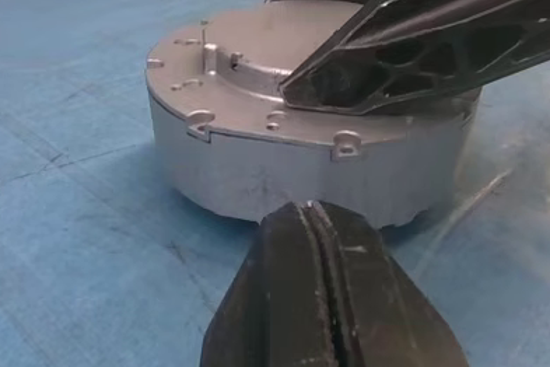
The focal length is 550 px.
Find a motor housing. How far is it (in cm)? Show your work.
Pixel: (262, 170)
Edges: (149, 104), (472, 119)
Apparent size = √((472 − 149)² + (119 − 104)²) = 323 px
Actual size ≈ 7.8 cm
Distance from the camera = focal length × actual size / apparent size = 550 × 7.8 / 323 = 13.3 cm
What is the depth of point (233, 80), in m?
0.139
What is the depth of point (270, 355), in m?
0.060
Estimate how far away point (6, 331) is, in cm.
12.2
